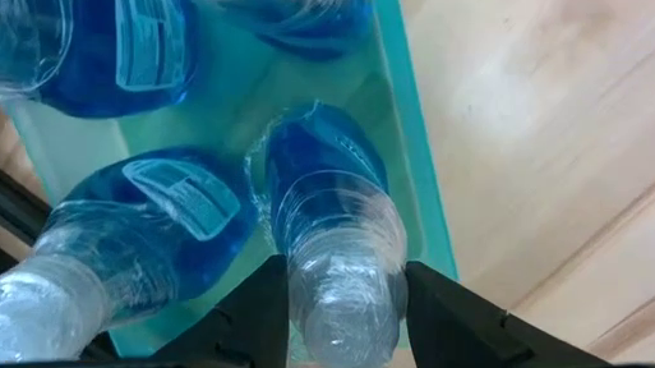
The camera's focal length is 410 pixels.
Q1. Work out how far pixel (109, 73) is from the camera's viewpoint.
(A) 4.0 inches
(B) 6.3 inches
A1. (B) 6.3 inches

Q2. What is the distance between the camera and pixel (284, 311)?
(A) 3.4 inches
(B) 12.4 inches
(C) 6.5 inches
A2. (A) 3.4 inches

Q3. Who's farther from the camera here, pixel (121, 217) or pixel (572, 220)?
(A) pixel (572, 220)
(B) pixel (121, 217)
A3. (A) pixel (572, 220)

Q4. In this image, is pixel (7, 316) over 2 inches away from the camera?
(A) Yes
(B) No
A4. (A) Yes

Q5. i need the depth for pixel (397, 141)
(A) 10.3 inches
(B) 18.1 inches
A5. (A) 10.3 inches

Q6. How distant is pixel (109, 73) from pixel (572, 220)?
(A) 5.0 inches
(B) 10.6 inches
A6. (B) 10.6 inches

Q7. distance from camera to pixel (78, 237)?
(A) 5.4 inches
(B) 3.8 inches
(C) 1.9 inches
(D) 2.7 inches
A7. (A) 5.4 inches

